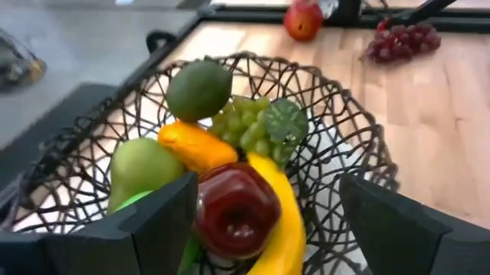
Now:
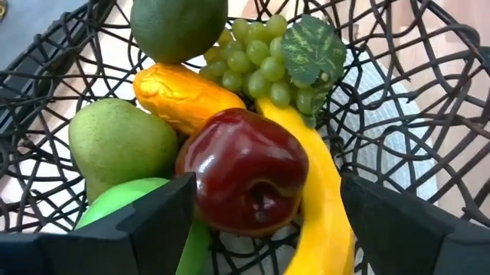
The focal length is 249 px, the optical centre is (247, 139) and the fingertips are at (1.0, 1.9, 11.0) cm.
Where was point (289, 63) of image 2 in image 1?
[268, 126]
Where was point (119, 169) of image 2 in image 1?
[140, 187]
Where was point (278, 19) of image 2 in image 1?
[264, 99]
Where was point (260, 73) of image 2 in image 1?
[249, 132]
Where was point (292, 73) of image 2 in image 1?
[270, 133]
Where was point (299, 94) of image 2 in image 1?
[275, 148]
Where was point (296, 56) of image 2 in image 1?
[273, 121]
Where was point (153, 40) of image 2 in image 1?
[180, 105]
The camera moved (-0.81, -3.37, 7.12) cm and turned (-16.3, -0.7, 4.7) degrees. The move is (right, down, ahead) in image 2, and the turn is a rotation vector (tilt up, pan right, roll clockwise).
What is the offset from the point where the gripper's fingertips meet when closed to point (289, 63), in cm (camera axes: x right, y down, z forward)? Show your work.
Match in image 1: (268, 126)
Lens distortion: small
With the camera's turn undone = (268, 126) rotated by (16.3, 0.7, -4.7) degrees = (268, 50)
Shift in x = 268 - 289 = -21 px
Pixels from centre = 268 - 247 = 21 px
Depth = (focal length * move right - pixels from centre * move ahead) / shift = (249 * (-0.81) - 21 * 7.12) / (-21) = (-201.69 - 149.52) / (-21) = -351.21 / (-21) = 16.7 cm
Right of the camera = (x - centre x) * depth / focal length = (289 - 247) * 16.7 / 249 = 2.8 cm
Down from the camera = (y - centre y) * depth / focal length = (63 - 139) * 16.7 / 249 = -5.1 cm
Offset = (right, down, depth) - fingertips = (2.8, -5.1, 16.7) - (1.0, 1.9, 11.0) = (1.8, -7.0, 5.7) cm
Between the fingers? no
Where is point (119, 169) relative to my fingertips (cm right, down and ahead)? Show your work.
Match in image 1: (140, 187)
Lens distortion: small
With the camera's turn undone = (140, 187) rotated by (16.3, 0.7, -4.7) degrees = (147, 124)
Shift in y = 124 - 169 = -45 px
Pixels from centre = 124 - 139 = -15 px
Depth = (focal length * move down - pixels from centre * move ahead) / shift = (249 * (-3.37) - (-15) * 7.12) / (-45) = (-839.13 - (-106.8)) / (-45) = -732.33 / (-45) = 16.3 cm
Right of the camera = (x - centre x) * depth / focal length = (119 - 247) * 16.3 / 249 = -8.4 cm
Down from the camera = (y - centre y) * depth / focal length = (169 - 139) * 16.3 / 249 = 2.0 cm
Offset = (right, down, depth) - fingertips = (-8.4, 2.0, 16.3) - (1.0, 1.9, 11.0) = (-9.4, 0.1, 5.3) cm
Between the fingers? no
